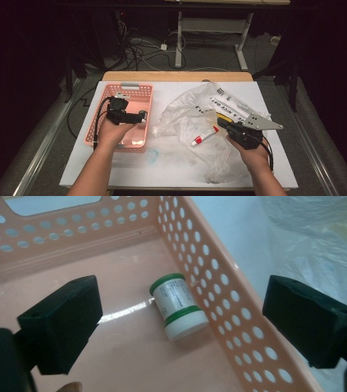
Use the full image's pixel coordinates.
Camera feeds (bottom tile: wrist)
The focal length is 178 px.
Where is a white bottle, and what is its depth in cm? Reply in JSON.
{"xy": [178, 305], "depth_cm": 15.7}
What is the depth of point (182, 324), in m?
0.15
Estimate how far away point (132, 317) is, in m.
0.19
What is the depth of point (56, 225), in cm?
18.3
